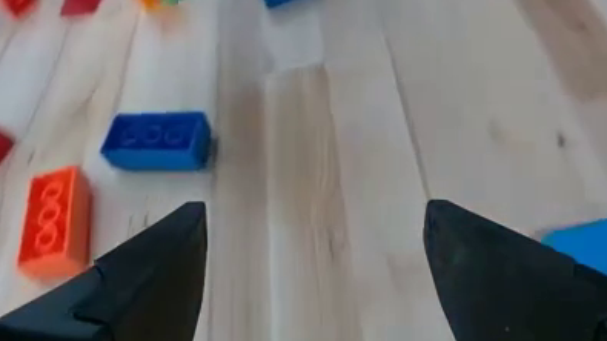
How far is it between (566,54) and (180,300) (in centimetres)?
30.5

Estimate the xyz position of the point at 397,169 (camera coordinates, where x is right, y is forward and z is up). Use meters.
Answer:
(0.052, 0.287, 0.001)

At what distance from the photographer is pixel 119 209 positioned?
0.307m

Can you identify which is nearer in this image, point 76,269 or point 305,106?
point 76,269

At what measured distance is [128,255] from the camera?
7.8 centimetres

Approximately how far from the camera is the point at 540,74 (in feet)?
1.003

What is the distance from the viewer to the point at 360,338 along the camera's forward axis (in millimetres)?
239

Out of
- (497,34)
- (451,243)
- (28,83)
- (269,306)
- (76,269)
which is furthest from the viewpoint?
(28,83)

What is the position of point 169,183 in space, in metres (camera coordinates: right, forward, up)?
(-0.085, 0.311, -0.008)

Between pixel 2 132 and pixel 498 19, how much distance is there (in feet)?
1.187

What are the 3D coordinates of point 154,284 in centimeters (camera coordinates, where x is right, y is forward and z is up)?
(-2.2, 7.2, -1.6)

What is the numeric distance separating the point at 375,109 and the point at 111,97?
0.200 meters

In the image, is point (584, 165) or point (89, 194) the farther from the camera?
point (89, 194)

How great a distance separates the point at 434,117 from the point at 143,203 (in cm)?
18.5

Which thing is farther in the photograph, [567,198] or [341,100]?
[341,100]

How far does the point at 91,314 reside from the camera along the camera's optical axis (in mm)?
60

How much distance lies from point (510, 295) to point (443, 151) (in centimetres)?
21.7

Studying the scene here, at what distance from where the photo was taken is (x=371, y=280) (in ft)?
0.832

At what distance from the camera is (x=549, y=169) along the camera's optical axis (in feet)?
0.885

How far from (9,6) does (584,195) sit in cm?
50.3

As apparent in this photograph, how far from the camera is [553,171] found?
269 mm

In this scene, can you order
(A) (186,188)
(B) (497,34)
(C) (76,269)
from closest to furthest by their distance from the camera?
(C) (76,269) → (A) (186,188) → (B) (497,34)

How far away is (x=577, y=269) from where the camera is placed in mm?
76
